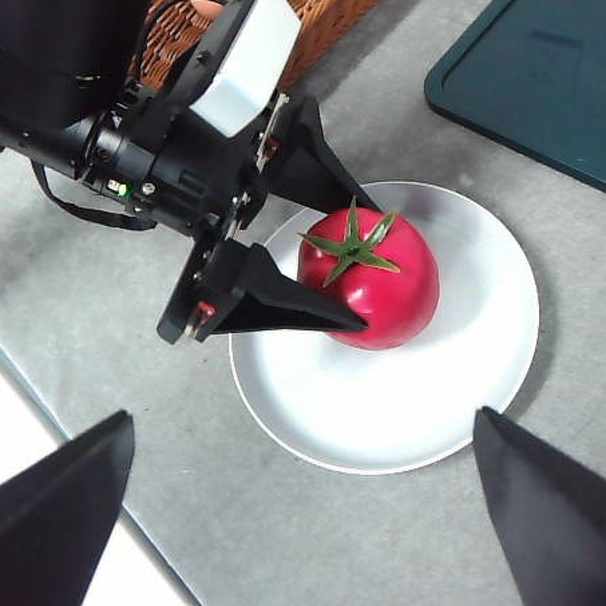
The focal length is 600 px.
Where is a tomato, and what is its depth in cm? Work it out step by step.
Location: (365, 257)
Endpoints: (334, 211), (406, 340)
Size in the image = sqrt((406 - 334)**2 + (340 - 211)**2) = 148 px
True size ~ 7.8 cm
Distance = focal length * true size / size in the image = 600 * 7.8 / 148 = 31.6 cm
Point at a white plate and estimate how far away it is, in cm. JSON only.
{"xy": [348, 408], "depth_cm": 35.3}
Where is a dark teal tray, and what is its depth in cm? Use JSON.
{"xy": [589, 67], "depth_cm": 39.7}
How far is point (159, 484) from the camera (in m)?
0.38
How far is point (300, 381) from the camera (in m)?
0.37
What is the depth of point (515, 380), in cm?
31.7
